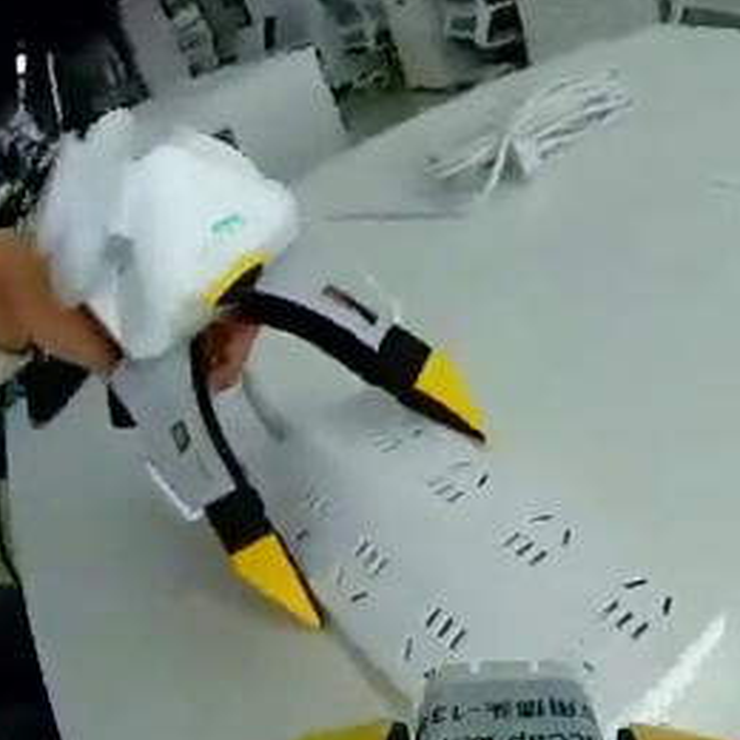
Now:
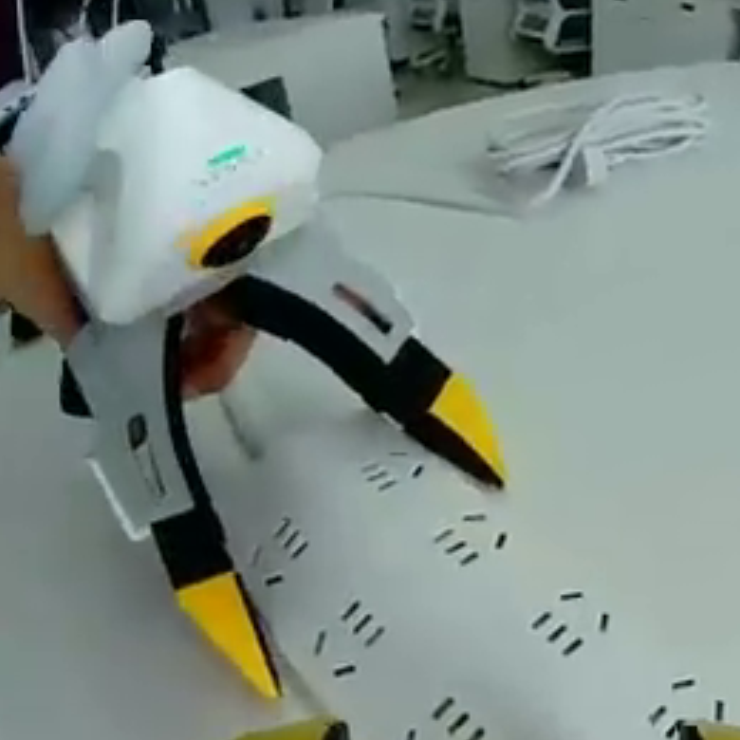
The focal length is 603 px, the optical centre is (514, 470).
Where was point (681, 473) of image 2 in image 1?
[637, 405]
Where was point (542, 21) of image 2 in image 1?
[470, 20]
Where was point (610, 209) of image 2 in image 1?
[549, 191]
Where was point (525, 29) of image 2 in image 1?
[455, 32]
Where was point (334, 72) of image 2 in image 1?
[278, 112]
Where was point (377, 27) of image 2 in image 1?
[311, 60]
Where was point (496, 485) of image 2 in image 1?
[477, 437]
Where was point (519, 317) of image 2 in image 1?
[479, 303]
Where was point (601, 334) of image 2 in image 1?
[553, 303]
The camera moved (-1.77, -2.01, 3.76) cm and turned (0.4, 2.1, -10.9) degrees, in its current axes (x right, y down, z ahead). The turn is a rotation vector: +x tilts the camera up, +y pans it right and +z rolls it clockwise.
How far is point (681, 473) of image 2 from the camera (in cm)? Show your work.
Match in image 1: (637, 405)
Lens distortion: small
With the camera's turn undone = (637, 405) rotated by (-0.4, -2.1, 10.9) degrees = (624, 432)
Shift in x = 624 - 681 = -57 px
Pixels from centre = 624 - 514 = 110 px
Depth = (focal length × move right - pixels from centre × move ahead) / shift = (603 × (-1.77) - 110 × 3.76) / (-57) = (-1067.31 - 413.6) / (-57) = -1480.91 / (-57) = 26.0 cm
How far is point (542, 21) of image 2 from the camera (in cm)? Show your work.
Match in image 1: (470, 20)
Lens distortion: too large to triangulate
Estimated depth ≈ 256.8 cm
